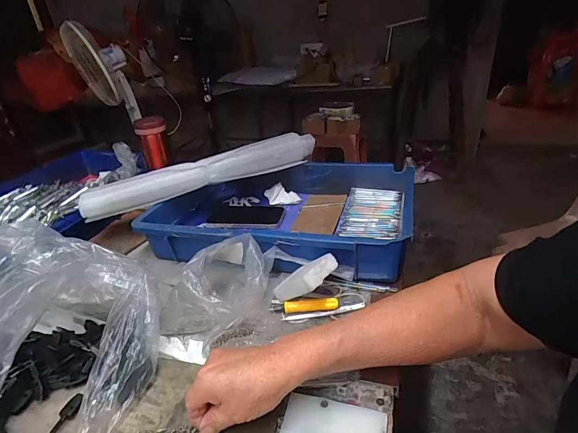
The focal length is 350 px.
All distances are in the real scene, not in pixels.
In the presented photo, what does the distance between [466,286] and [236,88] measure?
1.75m

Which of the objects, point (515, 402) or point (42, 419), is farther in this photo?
point (515, 402)

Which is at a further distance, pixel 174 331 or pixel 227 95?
pixel 227 95

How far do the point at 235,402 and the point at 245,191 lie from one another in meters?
0.50

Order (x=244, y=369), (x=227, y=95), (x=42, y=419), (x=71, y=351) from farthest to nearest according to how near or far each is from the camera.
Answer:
1. (x=227, y=95)
2. (x=71, y=351)
3. (x=42, y=419)
4. (x=244, y=369)

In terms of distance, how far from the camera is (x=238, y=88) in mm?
1850

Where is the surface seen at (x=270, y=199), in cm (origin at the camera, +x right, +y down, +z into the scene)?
(-3.9, -3.5, 72.7)

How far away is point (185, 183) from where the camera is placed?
0.62 meters

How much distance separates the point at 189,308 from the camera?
0.42 meters

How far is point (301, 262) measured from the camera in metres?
0.50

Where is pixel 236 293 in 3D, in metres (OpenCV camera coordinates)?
(-0.075, 0.109, 0.498)

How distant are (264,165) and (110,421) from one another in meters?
0.46

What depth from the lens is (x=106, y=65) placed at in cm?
153.4

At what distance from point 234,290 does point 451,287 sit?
289mm

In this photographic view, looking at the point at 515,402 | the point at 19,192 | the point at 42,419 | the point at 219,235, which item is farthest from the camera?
the point at 515,402

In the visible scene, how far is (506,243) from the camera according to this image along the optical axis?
2.898ft

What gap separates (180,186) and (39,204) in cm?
27.0

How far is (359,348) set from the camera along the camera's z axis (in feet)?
1.02

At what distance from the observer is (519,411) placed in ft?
2.96

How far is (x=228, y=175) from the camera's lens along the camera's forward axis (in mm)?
633

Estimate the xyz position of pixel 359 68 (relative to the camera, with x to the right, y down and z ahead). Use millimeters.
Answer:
(394, -833, 1976)

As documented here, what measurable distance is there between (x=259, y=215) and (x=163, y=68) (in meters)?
1.31

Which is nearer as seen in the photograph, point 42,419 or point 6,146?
point 42,419
